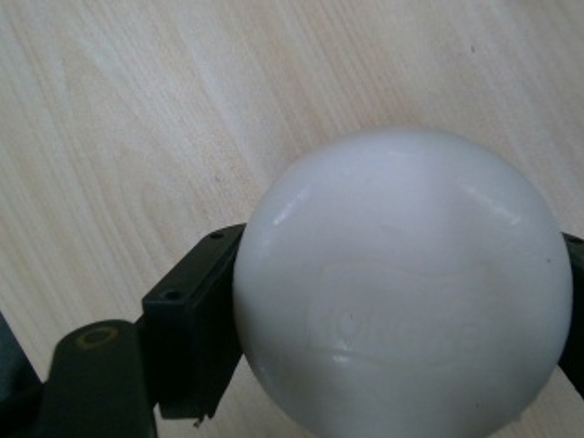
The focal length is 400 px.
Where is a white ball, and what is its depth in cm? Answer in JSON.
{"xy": [402, 269], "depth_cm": 6.7}
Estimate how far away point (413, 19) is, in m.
0.127
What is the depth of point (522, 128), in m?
0.128
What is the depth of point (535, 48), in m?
0.125
